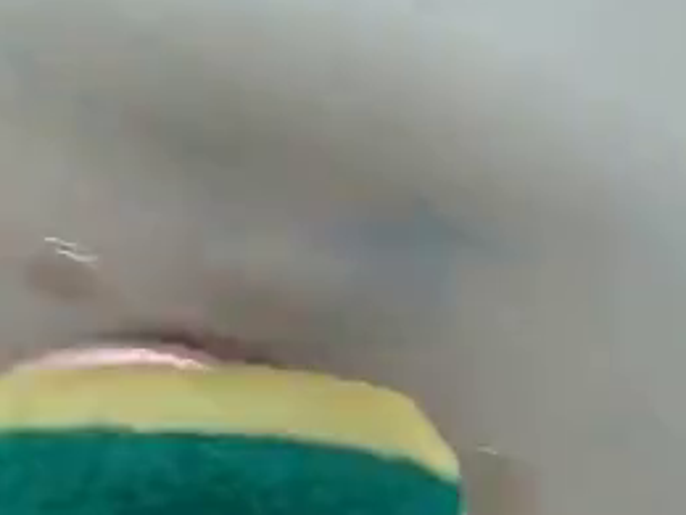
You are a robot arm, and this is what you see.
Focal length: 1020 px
**Question:** Which is closer to where the photo was taken from, the spot at pixel (75, 513) or the spot at pixel (236, 328)?
**Answer:** the spot at pixel (75, 513)

**Question:** Depth to the spot at pixel (555, 85), please.
**Answer:** roughly 0.314m

**Question:** From where this photo was taken, how far away is the spot at pixel (658, 106)?
**Answer:** roughly 0.315m

**Question:** In the actual world, the spot at pixel (515, 368) is how far from the spot at pixel (555, 85)?
**Answer:** roughly 0.089m

**Question:** is the camera less than 0.72m away from the spot at pixel (389, 326)
Write 1 for yes and 0 for no.
**Answer:** 1

